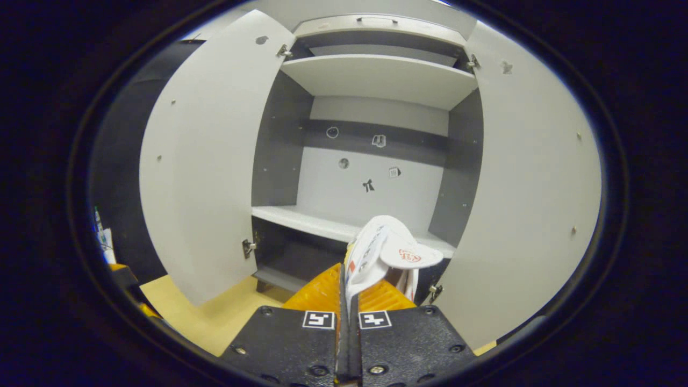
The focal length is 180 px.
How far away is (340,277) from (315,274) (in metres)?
0.380

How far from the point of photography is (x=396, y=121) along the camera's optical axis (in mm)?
505

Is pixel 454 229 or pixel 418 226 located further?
pixel 418 226

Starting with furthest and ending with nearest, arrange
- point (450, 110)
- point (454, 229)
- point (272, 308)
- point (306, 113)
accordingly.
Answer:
point (306, 113) → point (450, 110) → point (454, 229) → point (272, 308)

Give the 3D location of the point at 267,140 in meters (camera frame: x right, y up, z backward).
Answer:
(-0.196, 0.166, -0.387)

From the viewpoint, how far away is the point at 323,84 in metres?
0.436

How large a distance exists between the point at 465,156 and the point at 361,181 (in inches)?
13.43

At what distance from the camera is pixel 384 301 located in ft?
0.283

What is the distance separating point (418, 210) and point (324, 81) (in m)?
0.569

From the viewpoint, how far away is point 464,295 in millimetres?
176

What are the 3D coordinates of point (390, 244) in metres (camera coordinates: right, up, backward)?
(0.037, -0.043, -0.131)

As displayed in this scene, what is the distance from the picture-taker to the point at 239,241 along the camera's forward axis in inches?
13.42

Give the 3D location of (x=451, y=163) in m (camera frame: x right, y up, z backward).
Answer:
(0.307, 0.111, -0.414)

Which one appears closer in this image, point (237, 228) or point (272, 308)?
point (272, 308)

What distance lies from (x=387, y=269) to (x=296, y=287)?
367 mm

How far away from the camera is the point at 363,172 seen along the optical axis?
56.4 centimetres

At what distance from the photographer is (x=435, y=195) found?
51.2 centimetres

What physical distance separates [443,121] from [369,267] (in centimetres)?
58.6

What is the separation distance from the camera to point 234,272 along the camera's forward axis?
31.8cm

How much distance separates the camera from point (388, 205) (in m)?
0.562

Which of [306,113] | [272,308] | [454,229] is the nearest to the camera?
[272,308]

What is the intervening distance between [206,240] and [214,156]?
18.2 cm

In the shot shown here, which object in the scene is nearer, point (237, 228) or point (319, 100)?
point (237, 228)
